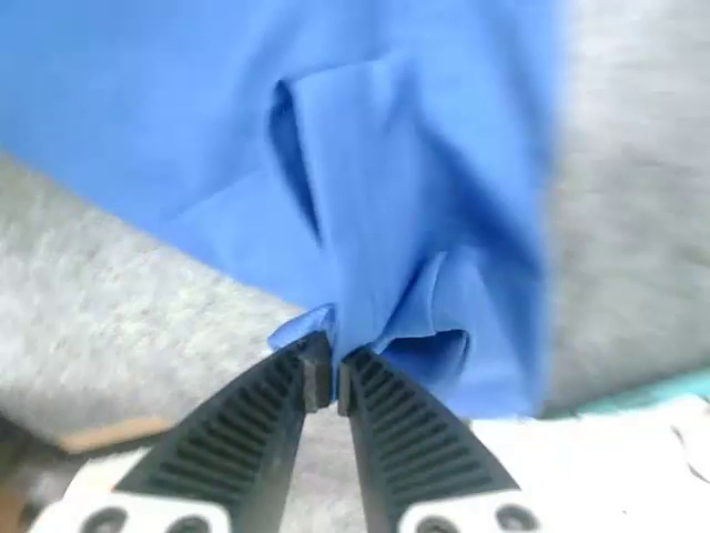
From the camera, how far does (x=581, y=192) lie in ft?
0.715

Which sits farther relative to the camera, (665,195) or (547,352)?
(547,352)

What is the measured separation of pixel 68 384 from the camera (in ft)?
0.824

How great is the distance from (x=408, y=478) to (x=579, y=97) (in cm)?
17.4

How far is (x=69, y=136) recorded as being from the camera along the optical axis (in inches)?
7.97

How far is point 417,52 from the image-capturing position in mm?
183

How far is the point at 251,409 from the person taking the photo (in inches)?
3.95

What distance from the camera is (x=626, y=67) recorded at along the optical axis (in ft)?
0.644

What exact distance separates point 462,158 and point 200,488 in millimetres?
151

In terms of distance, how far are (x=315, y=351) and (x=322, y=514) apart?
201 mm

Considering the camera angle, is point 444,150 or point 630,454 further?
point 630,454

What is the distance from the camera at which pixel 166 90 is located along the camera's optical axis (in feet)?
0.626

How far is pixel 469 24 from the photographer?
0.180 m

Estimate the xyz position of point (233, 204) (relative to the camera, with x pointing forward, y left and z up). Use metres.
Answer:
(0.207, 0.055, 0.026)

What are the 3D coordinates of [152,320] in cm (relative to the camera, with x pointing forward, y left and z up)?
(23.9, 10.2, -2.5)

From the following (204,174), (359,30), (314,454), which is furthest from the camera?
(314,454)

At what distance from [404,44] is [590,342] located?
0.167 metres

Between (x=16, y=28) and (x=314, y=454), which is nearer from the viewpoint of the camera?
(x=16, y=28)

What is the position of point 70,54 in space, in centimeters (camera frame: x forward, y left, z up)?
(19.0, 11.2, 8.1)

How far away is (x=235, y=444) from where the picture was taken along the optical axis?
0.298ft

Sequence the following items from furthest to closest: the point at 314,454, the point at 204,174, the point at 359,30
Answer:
1. the point at 314,454
2. the point at 204,174
3. the point at 359,30

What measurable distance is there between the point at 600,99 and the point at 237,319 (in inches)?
7.28
